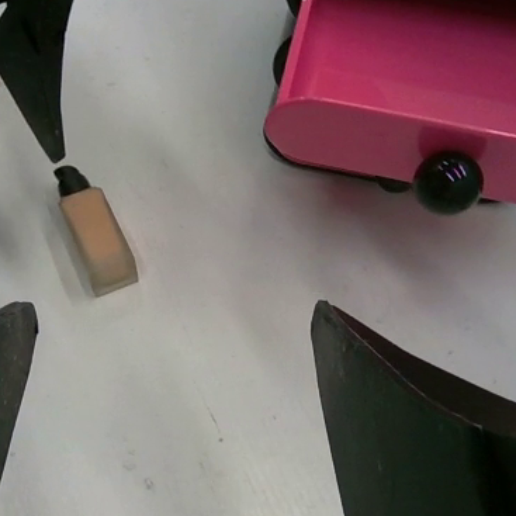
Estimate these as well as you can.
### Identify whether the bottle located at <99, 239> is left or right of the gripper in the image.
left

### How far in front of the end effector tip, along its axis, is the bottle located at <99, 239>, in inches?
6.1

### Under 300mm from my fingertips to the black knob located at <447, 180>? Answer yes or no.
Yes

